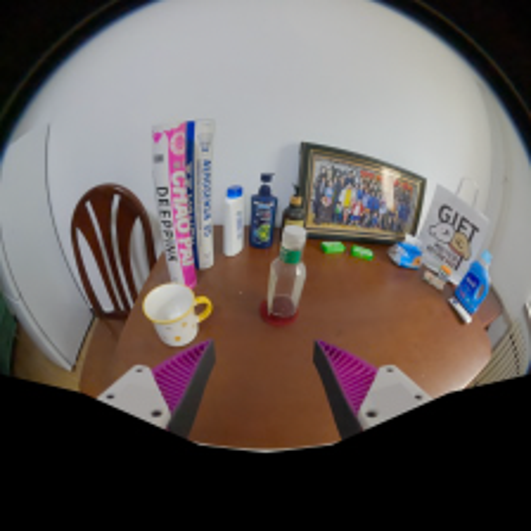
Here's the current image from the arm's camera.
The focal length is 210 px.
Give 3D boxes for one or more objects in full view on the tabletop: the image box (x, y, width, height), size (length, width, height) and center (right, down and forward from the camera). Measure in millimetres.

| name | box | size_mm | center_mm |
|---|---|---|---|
| white mug | [142, 282, 71, 64] | [109, 106, 91] | [-172, 97, 368] |

